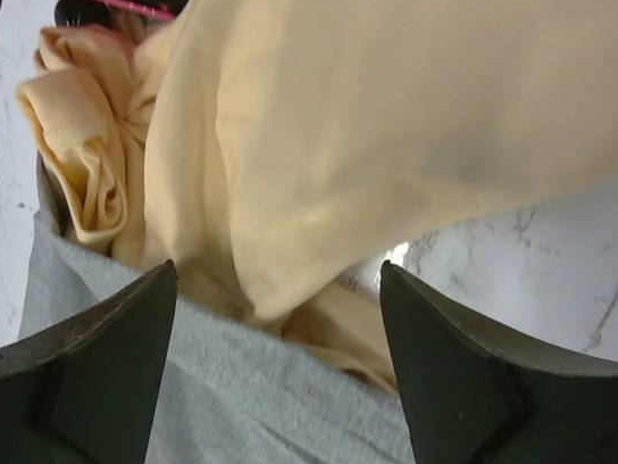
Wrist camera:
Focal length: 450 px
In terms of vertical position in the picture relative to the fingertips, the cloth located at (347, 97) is further up.
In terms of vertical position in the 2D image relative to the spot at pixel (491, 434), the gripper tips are further up.
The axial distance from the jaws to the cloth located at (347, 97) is 0.05 meters.
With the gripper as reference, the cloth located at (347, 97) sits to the right.
